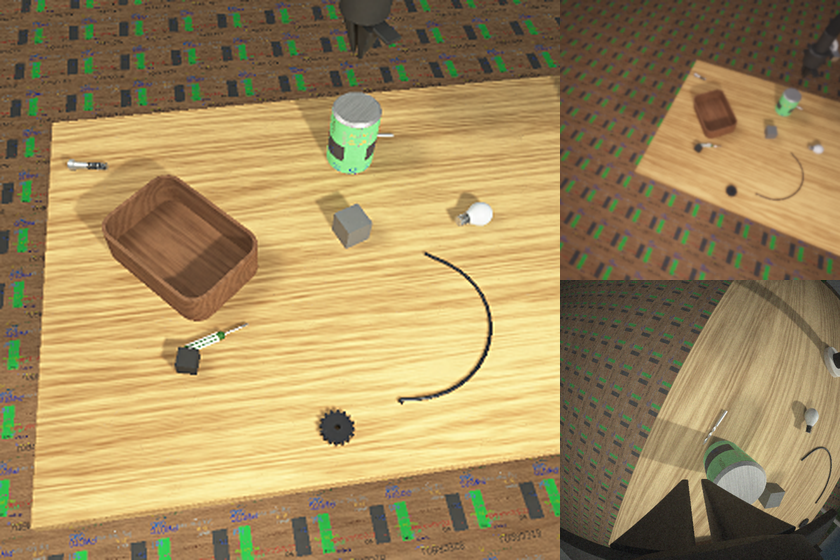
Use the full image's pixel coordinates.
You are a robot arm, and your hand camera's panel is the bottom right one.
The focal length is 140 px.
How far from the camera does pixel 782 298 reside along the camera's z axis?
236mm

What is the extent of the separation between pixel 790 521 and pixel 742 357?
0.496m

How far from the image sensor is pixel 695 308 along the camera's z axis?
1006mm

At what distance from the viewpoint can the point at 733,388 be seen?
24.8cm

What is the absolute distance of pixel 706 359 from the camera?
24.0cm

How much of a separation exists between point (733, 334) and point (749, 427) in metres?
0.186

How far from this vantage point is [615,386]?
1021 mm

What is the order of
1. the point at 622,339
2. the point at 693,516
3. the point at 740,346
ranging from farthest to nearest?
the point at 622,339 → the point at 693,516 → the point at 740,346

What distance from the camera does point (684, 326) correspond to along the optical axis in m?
1.018

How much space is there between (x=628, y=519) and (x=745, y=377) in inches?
16.79

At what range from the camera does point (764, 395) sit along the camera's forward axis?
25.4 cm

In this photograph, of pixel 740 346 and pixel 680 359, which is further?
pixel 680 359

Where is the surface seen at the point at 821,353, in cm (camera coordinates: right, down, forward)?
(34.5, -18.1, 25.7)

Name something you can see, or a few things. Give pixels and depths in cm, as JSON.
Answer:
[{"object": "can", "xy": [734, 471], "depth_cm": 14.6}, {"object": "gear", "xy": [803, 522], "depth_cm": 30.1}, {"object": "bulb", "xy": [811, 418], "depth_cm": 23.8}, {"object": "block", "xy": [772, 496], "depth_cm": 23.3}]

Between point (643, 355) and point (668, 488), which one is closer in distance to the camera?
point (668, 488)

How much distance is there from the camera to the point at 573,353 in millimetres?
935

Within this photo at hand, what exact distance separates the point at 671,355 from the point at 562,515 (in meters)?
2.950

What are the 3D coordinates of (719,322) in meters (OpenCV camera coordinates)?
(0.044, -0.195, 0.234)
